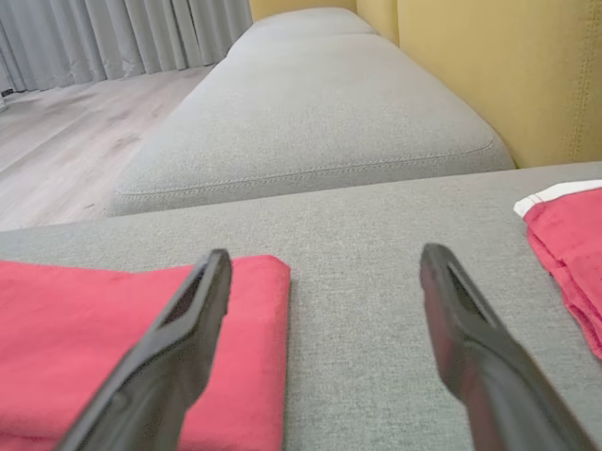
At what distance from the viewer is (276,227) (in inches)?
14.45

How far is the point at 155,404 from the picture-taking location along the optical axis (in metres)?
0.072

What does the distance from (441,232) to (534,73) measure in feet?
1.206

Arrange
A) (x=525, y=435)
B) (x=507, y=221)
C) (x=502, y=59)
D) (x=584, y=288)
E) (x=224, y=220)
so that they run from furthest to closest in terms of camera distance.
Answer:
(x=502, y=59) → (x=224, y=220) → (x=507, y=221) → (x=584, y=288) → (x=525, y=435)

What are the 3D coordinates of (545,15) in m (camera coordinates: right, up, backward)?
(0.287, 0.247, -0.532)

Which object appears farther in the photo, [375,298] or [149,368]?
[375,298]

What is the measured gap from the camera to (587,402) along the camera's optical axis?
0.193m

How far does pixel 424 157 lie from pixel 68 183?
1489 millimetres

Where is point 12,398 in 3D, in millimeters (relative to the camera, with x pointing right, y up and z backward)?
(-118, -71, -194)

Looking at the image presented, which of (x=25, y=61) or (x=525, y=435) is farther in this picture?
(x=25, y=61)

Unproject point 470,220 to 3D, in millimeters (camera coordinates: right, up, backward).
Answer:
(124, 4, -337)

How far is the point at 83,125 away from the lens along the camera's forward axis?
244.3 centimetres

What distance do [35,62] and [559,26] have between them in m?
4.050

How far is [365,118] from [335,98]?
0.391 feet

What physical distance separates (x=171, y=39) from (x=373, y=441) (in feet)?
12.604

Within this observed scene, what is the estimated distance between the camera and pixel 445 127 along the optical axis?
24.74 inches

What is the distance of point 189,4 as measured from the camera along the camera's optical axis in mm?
3462

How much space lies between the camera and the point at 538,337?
227 millimetres

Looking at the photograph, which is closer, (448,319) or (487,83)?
(448,319)

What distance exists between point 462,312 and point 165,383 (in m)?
0.054

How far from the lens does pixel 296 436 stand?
0.651ft

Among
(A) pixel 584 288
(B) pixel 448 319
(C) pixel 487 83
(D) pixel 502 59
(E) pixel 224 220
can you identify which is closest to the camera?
(B) pixel 448 319

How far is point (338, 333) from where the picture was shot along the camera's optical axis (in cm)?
24.7
